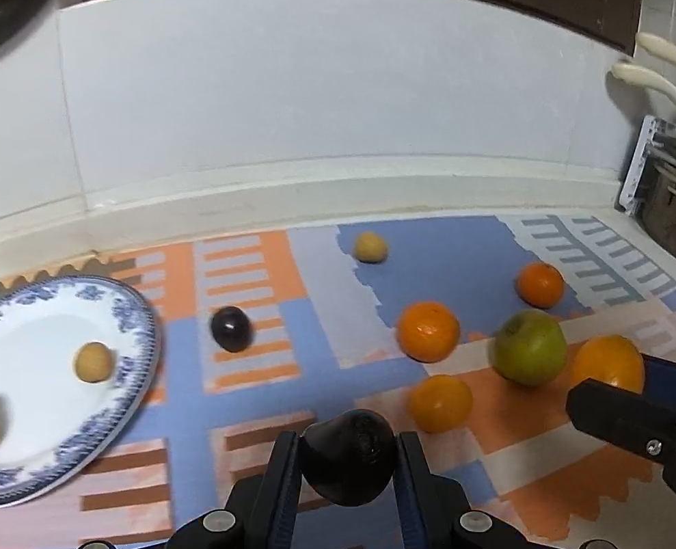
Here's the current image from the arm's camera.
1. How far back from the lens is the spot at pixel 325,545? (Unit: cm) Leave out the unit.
16.5
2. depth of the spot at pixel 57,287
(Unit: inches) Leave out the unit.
12.2
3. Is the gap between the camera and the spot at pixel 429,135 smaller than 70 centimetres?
yes
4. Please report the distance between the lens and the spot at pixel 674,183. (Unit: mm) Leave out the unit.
432
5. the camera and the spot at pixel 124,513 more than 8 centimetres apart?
yes
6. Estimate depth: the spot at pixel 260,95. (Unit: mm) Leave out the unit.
365
